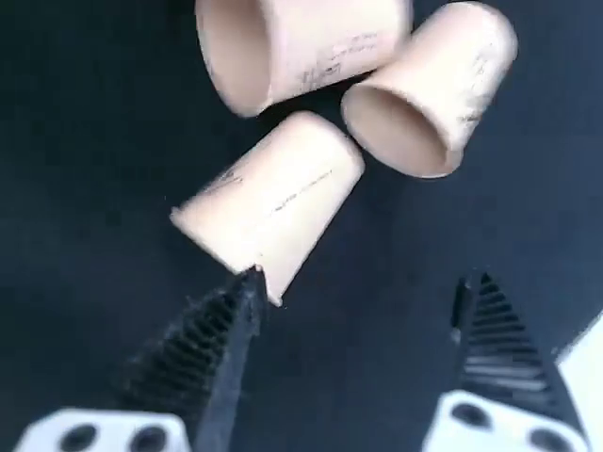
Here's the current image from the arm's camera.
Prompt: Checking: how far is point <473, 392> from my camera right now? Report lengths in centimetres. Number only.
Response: 8.2

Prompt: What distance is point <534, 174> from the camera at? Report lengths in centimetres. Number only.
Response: 41.0

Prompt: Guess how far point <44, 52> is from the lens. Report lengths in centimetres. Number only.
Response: 19.8

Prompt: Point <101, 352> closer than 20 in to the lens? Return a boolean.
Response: true

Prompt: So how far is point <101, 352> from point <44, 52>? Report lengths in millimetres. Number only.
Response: 167

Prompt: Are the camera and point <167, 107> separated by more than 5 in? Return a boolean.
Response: true

